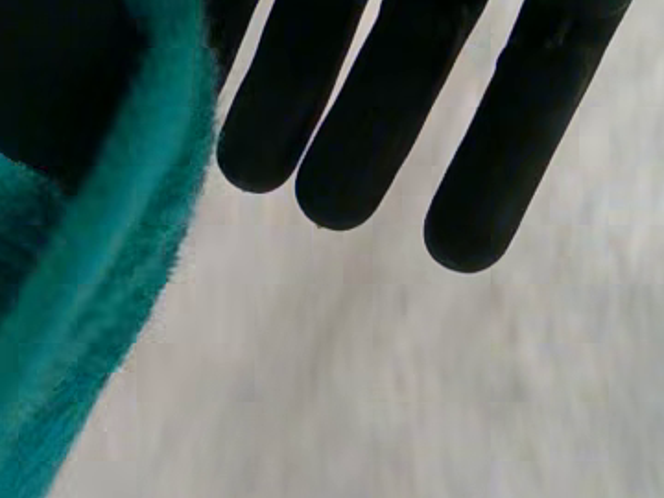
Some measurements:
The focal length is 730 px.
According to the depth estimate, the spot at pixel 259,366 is 75.3 centimetres from the camera.
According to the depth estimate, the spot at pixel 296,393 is 73.7 centimetres from the camera.
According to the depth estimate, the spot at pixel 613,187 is 70.7 centimetres from the camera.
